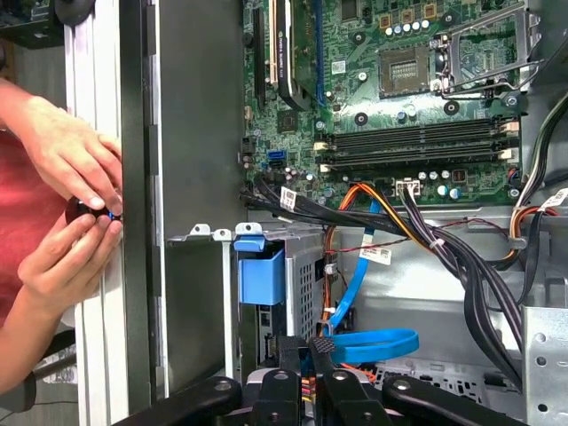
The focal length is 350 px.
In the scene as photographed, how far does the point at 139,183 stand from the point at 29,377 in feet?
2.14

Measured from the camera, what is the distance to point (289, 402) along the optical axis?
96 millimetres

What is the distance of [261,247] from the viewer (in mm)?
203

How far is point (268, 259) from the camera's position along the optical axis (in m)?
0.20

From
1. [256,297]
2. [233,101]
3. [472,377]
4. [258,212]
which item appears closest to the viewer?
[256,297]

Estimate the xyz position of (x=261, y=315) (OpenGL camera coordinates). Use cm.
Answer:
(-1.2, -5.9, -21.0)

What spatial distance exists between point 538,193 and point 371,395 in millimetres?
251

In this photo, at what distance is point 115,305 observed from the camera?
18.34 inches

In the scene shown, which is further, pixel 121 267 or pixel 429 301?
pixel 121 267

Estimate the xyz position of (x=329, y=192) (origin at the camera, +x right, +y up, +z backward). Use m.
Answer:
(0.044, 0.023, -0.324)

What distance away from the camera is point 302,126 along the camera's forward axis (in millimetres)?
344

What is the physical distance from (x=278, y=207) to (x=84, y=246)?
253 millimetres

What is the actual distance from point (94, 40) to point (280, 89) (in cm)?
35.5

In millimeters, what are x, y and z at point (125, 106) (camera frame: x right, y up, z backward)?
(-99, 70, -223)

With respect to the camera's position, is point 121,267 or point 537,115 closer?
point 537,115

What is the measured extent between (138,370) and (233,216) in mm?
162

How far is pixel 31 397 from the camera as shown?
2.132ft

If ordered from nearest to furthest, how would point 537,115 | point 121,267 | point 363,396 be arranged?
point 363,396, point 537,115, point 121,267

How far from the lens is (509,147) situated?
0.26 metres

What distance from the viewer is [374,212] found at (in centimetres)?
28.1

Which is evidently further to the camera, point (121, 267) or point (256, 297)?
point (121, 267)

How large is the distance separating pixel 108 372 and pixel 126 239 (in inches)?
13.58

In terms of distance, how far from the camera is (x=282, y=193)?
27.3 centimetres
